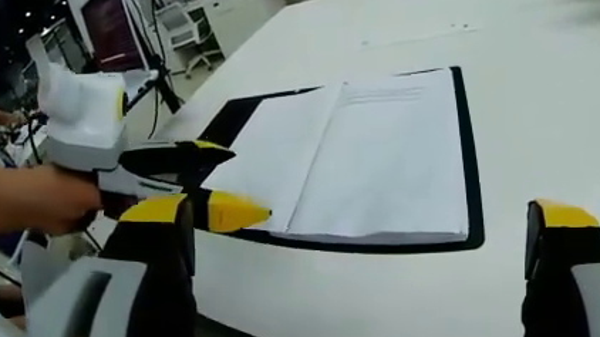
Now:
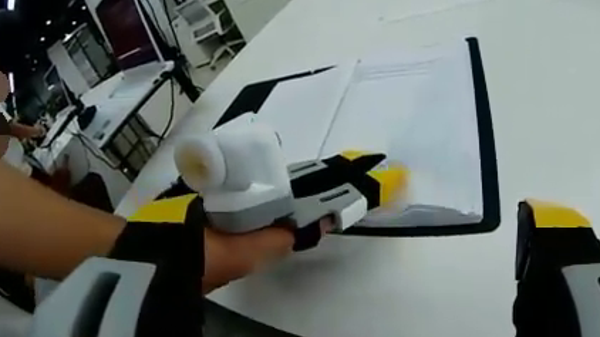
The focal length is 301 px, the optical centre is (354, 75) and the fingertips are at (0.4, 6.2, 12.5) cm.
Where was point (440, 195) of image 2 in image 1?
[428, 216]
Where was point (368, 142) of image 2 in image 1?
[357, 165]
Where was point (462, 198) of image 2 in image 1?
[450, 218]
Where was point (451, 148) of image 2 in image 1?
[437, 172]
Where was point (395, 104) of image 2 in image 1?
[382, 128]
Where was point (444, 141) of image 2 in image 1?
[430, 166]
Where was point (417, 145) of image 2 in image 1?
[405, 169]
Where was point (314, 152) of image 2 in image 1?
[303, 173]
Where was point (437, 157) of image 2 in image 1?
[424, 180]
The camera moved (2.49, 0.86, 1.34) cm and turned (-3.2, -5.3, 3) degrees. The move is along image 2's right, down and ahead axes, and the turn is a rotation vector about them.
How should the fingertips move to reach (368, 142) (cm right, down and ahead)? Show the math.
Same point in image 1: (357, 165)
Lens distortion: small
Without the rotation = (357, 165) rotated by (3.2, 5.3, -3) degrees = (389, 146)
Disparity in x = 389 - 368 = 21 px
Pixels from centre = 389 - 354 = 35 px
Depth = (focal length · move right - pixels from centre · move ahead) / disparity = (301 · 2.49 - 35 · 1.34) / 21 = (749.49 - 46.9) / 21 = 702.59 / 21 = 33.5 cm
Right of the camera ≈ 1.6 cm
Down from the camera ≈ 7.6 cm
From the fingertips = (right, down, depth) - fingertips = (1.6, 7.6, 33.5) - (0.4, 6.2, 12.5) = (1.2, 1.4, 21.0) cm
Between the fingers? no
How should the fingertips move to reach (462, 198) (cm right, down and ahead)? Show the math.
Same point in image 1: (450, 218)
Lens distortion: noticeable, but triangulation still works here
Without the rotation = (450, 218) rotated by (3.2, 5.3, -3) degrees = (486, 197)
Disparity in x = 486 - 462 = 24 px
Pixels from centre = 486 - 354 = 132 px
Depth = (focal length · move right - pixels from centre · move ahead) / disparity = (301 · 2.49 - 132 · 1.34) / 24 = (749.49 - 176.88) / 24 = 572.61 / 24 = 23.9 cm
Right of the camera ≈ 9.5 cm
Down from the camera ≈ 10.8 cm
From the fingertips = (right, down, depth) - fingertips = (9.5, 10.8, 23.9) - (0.4, 6.2, 12.5) = (9.1, 4.6, 11.4) cm
Between the fingers? no
